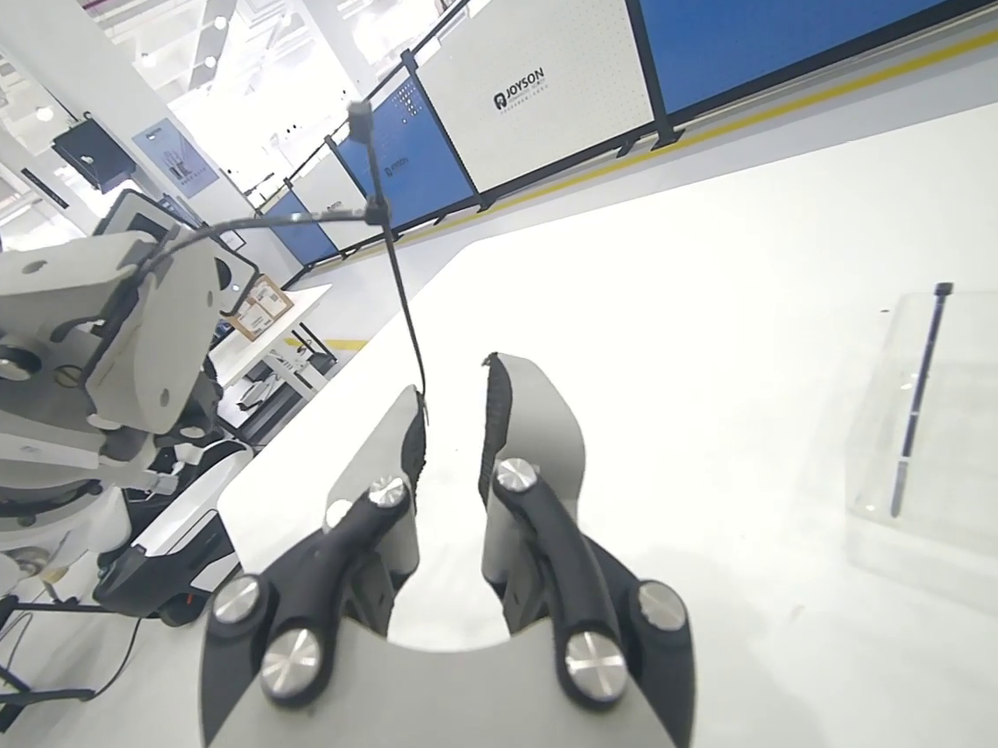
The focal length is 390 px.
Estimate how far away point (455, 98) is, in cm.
249.9
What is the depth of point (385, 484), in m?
0.084
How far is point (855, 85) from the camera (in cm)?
147.3
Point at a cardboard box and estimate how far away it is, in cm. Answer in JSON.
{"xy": [265, 300], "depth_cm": 167.1}
